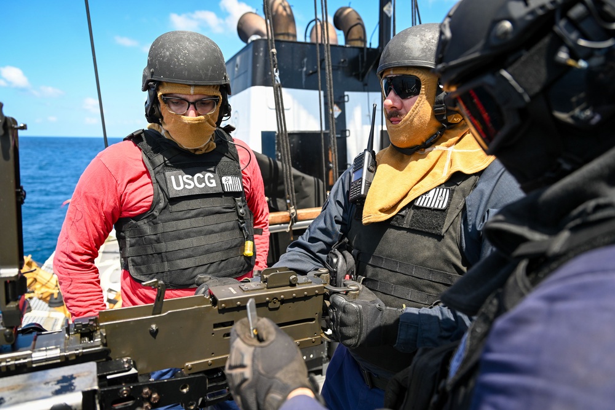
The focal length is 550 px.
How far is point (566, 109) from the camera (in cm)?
83.9
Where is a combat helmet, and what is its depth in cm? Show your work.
Location: (184, 67)
Edge pixels: (144, 70), (225, 65)
Span in the image = sqrt((225 - 144)^2 + (70 - 65)^2) = 81 px
Physical span: about 27.5 cm
Distance = focal length * physical span / span in the image = 550 * 27.5 / 81 = 186.7 cm
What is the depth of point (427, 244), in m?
1.386
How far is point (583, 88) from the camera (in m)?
0.827
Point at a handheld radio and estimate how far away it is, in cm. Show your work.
Location: (364, 168)
Edge pixels: (355, 202), (375, 105)
Span in the image = sqrt((375 - 355)^2 + (202 - 105)^2) = 99 px
Physical span: about 28.5 cm
Distance = focal length * physical span / span in the image = 550 * 28.5 / 99 = 158.3 cm
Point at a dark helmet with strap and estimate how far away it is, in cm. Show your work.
Location: (416, 56)
Edge pixels: (403, 30), (448, 125)
Span in the image = sqrt((448 - 403)^2 + (125 - 30)^2) = 105 px
Physical span: about 28.6 cm
Distance = focal length * physical span / span in the image = 550 * 28.6 / 105 = 149.8 cm
